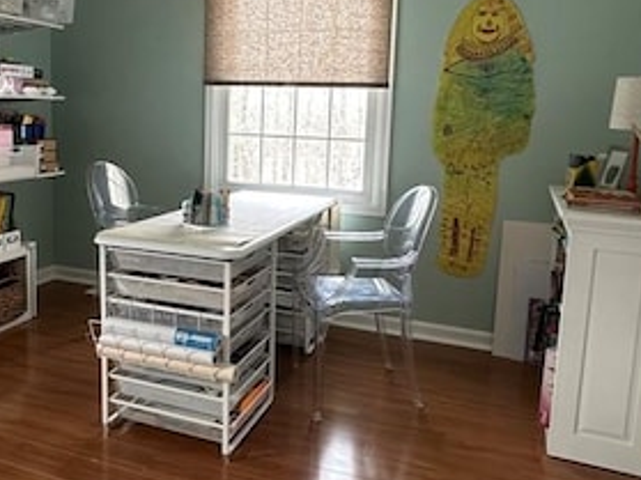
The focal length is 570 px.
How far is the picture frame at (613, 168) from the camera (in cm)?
258.0
